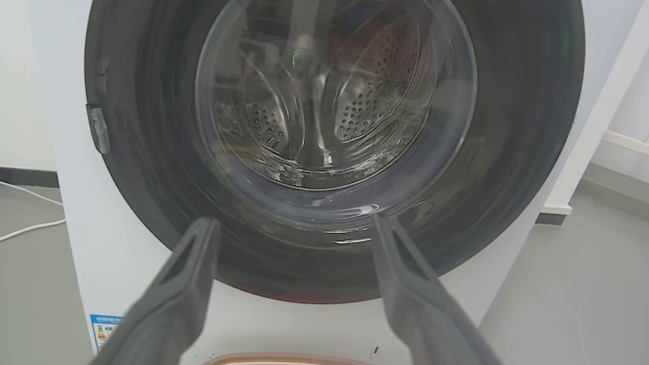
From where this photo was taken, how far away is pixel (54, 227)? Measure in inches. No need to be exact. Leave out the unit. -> 35
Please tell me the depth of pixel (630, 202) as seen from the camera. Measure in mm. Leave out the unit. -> 1526
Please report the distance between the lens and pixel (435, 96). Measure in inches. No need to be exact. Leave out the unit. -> 18
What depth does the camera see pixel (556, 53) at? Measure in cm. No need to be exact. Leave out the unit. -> 37
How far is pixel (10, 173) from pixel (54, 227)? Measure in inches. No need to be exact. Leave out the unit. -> 10
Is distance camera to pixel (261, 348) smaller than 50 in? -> Yes
